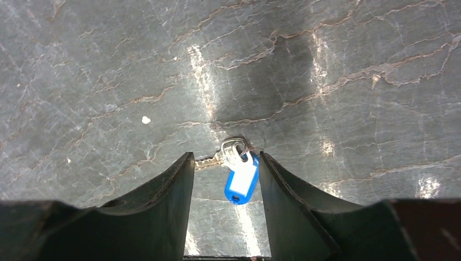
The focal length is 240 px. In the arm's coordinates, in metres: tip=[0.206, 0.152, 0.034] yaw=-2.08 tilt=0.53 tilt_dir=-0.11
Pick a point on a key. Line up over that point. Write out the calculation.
Key: pixel (226, 157)
Going straight down, the gripper lands at: (234, 142)
Gap right in the picture ≈ -0.006 m
Gap up in the picture ≈ -0.014 m
Picture right, in the arm's axes = (cos(yaw), sin(yaw)) = (cos(-2.08), sin(-2.08)) = (-0.487, -0.873)
Picture up, in the arm's axes = (-sin(yaw), cos(yaw)) = (0.873, -0.487)
Move = gap right × picture right + gap up × picture up = -0.006 × (-0.487, -0.873) + (-0.014) × (0.873, -0.487) = (-0.009, 0.012) m
New position = tip + move = (0.206, 0.152) + (-0.009, 0.012) = (0.197, 0.164) m
Length of the move = √((-0.009)² + 0.012²) = 0.015 m
Lined up before the move (within 0.02 m)? 0.015 < 0.02, so yes
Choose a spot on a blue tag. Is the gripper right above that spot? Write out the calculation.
Blue tag: pixel (244, 175)
Going straight down, the gripper lands at: (234, 142)
Gap right in the picture ≈ 0.008 m
Gap up in the picture ≈ -0.027 m
Picture right, in the arm's axes = (cos(yaw), sin(yaw)) = (cos(-2.08), sin(-2.08)) = (-0.487, -0.873)
Picture up, in the arm's axes = (-sin(yaw), cos(yaw)) = (0.873, -0.487)
Move = gap right × picture right + gap up × picture up = 0.008 × (-0.487, -0.873) + (-0.027) × (0.873, -0.487) = (-0.027, 0.006) m
New position = tip + move = (0.206, 0.152) + (-0.027, 0.006) = (0.179, 0.158) m
Length of the move = √((-0.027)² + 0.006²) = 0.028 m
Lined up (within 0.02 m)? 0.028 ≥ 0.02, so no
